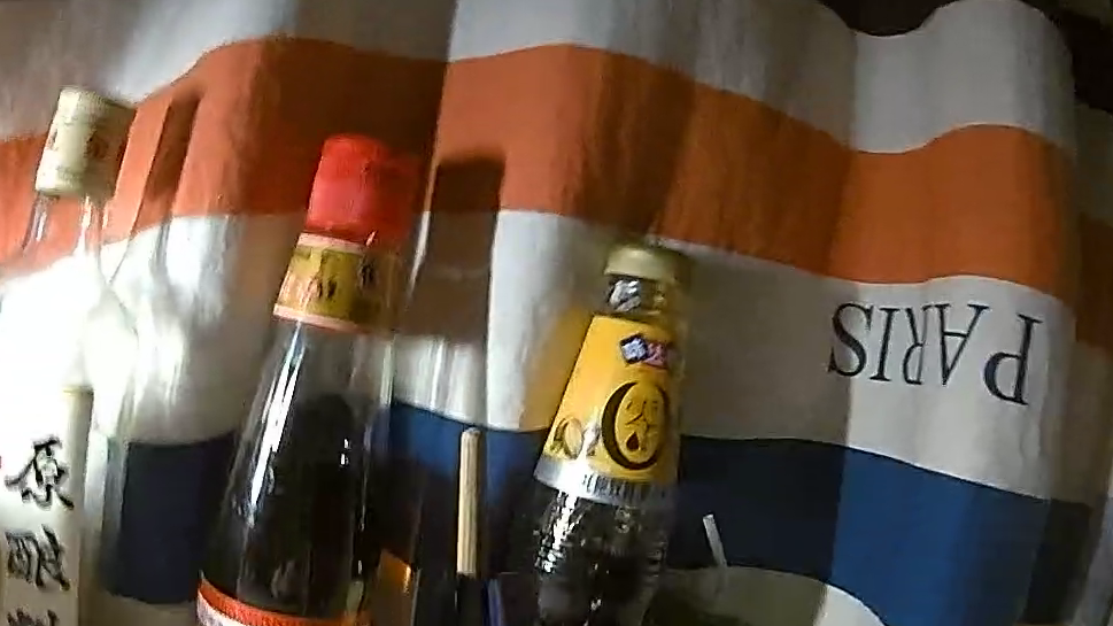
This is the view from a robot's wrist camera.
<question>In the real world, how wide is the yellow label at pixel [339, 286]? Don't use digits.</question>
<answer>Thirty-five millimetres.</answer>
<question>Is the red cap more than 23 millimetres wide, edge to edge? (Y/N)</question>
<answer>Y.</answer>
